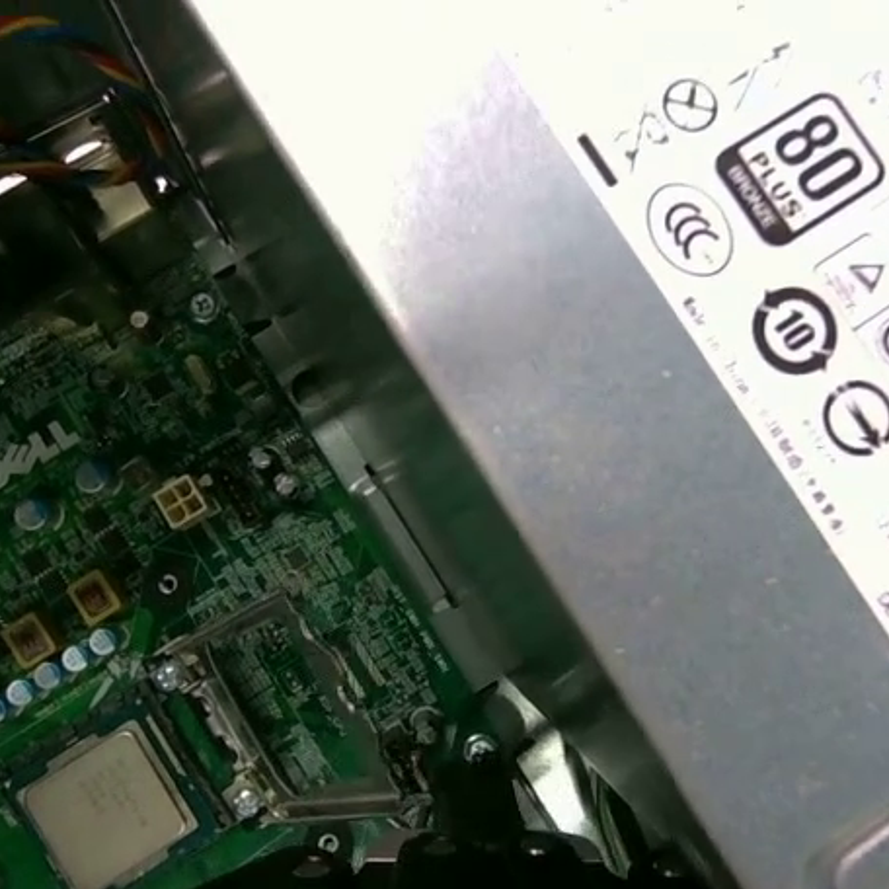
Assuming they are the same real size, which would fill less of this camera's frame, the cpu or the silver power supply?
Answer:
the cpu
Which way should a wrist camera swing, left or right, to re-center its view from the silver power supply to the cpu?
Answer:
left
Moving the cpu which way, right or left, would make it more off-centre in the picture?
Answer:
left
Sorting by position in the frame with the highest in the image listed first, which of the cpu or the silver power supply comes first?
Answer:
the silver power supply
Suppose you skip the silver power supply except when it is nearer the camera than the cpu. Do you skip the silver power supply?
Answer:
no
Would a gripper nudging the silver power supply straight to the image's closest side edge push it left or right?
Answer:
right
